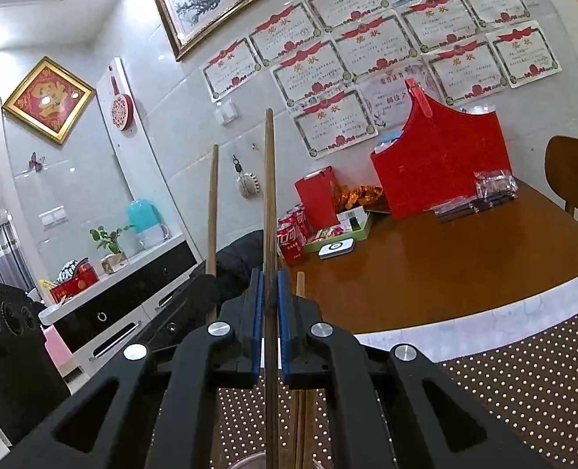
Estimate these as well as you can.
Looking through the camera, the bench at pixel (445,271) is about forty-three centimetres away.
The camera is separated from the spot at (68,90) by one hundred eleven centimetres.
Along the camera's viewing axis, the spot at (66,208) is one hundred eleven centimetres out.
